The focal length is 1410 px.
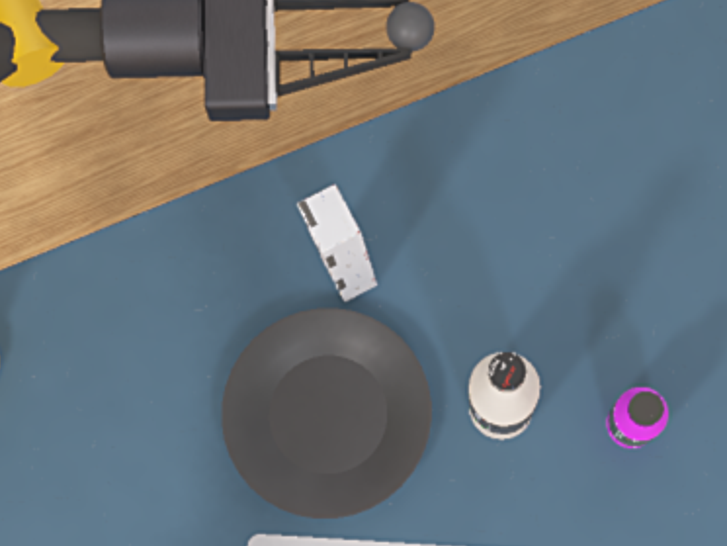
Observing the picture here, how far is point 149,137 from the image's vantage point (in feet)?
7.434

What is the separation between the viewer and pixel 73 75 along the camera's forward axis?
229.9 centimetres

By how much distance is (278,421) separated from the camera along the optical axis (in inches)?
52.78

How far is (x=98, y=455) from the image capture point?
1351mm

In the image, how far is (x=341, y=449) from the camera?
4.365ft

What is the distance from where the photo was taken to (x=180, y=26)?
43.43 inches

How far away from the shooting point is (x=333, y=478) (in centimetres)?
132.3
